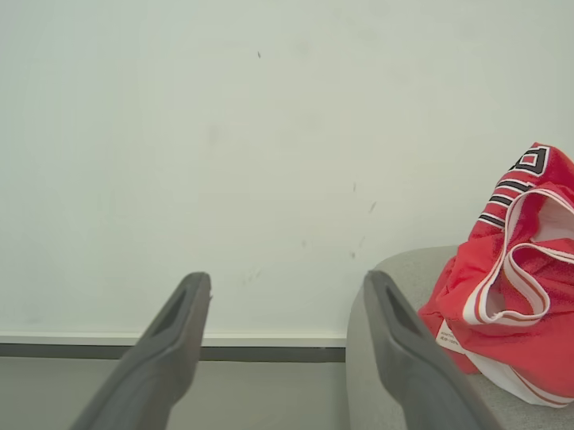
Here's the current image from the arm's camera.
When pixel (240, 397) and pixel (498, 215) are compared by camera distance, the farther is pixel (240, 397).
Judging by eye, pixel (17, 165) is 711 millimeters from the camera.
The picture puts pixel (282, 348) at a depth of 778 millimeters.
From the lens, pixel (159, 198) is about 707 millimeters away.
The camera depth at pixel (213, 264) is 735 millimeters.
